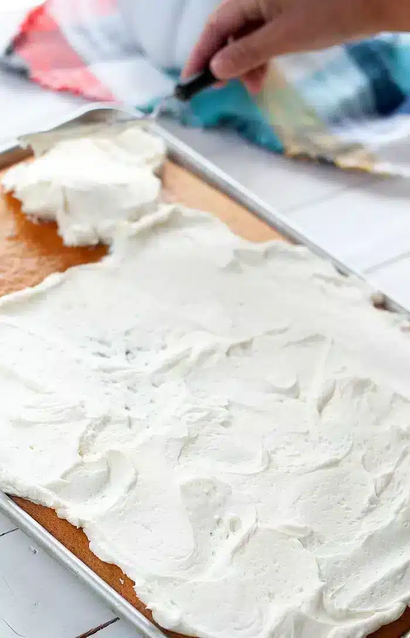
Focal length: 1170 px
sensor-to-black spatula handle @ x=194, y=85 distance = 4.0ft
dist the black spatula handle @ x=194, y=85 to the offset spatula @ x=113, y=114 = 0.3ft
